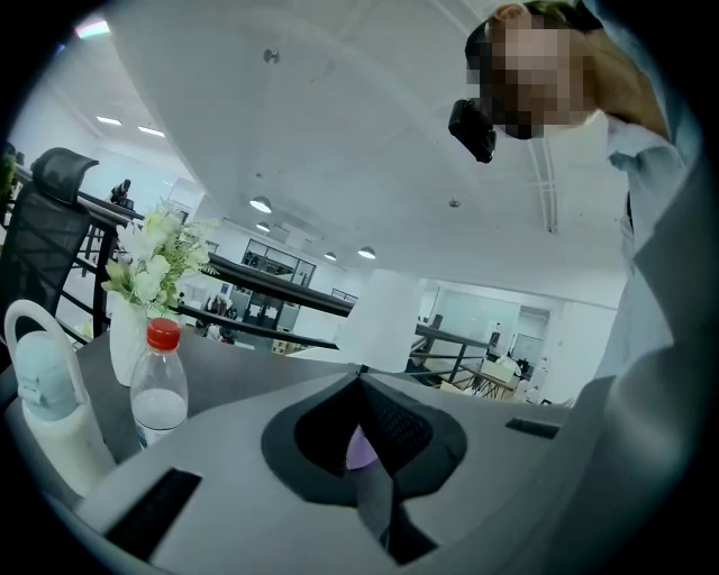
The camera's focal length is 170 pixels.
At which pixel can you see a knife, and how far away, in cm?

Not in frame.

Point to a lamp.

382,320

